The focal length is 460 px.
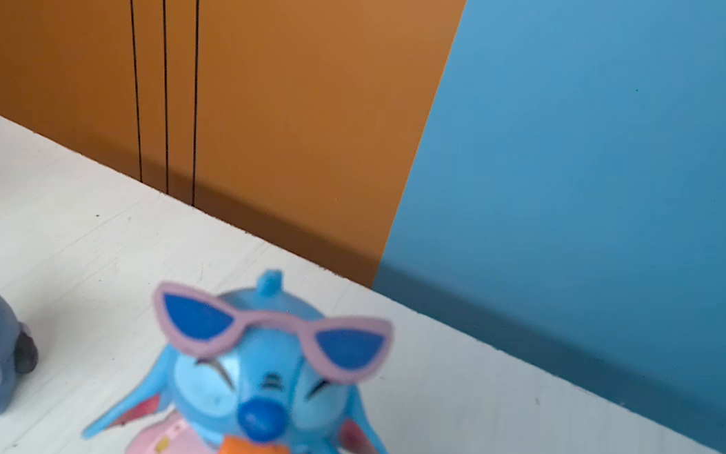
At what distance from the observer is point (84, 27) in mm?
422

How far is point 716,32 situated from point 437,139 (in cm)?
14.2

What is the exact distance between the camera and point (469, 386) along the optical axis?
170mm

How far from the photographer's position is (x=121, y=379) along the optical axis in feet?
0.427

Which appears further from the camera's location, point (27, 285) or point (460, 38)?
point (460, 38)

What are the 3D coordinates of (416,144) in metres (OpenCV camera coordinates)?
(0.034, -0.056, 0.373)

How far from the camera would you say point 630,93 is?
32.2cm

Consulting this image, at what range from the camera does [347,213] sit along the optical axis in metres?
0.418

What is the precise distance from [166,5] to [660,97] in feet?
1.156

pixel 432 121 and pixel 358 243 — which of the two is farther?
pixel 358 243

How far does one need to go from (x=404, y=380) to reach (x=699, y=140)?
24.7 cm

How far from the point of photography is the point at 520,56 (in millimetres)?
329

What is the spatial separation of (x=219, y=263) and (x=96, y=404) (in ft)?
0.251

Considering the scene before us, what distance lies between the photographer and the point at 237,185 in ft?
1.455

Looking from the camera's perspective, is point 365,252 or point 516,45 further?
point 365,252

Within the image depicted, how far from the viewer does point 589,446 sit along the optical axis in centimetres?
16.4

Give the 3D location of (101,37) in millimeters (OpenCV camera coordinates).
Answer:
(-256, -176, 421)

